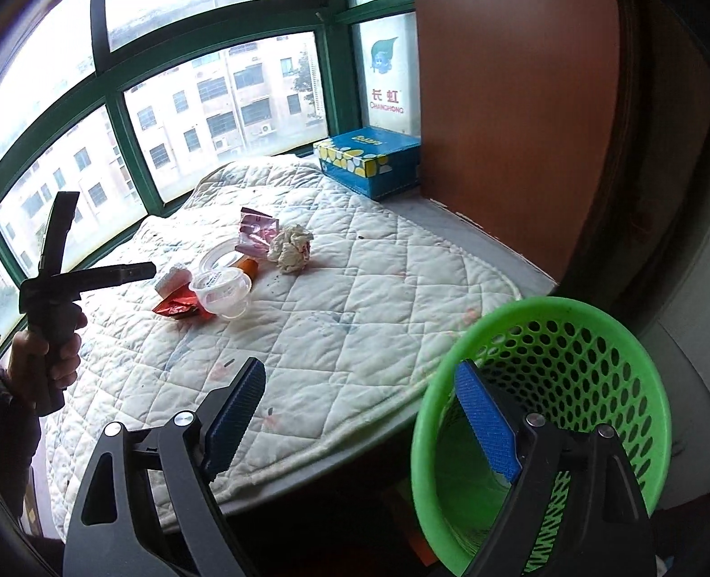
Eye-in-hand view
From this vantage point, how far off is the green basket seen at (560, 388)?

about 26.4 centimetres

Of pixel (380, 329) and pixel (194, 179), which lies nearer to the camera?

pixel (380, 329)

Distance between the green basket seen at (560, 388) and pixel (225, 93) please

about 94.8 centimetres

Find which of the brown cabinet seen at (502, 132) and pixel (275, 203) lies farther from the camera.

pixel (275, 203)

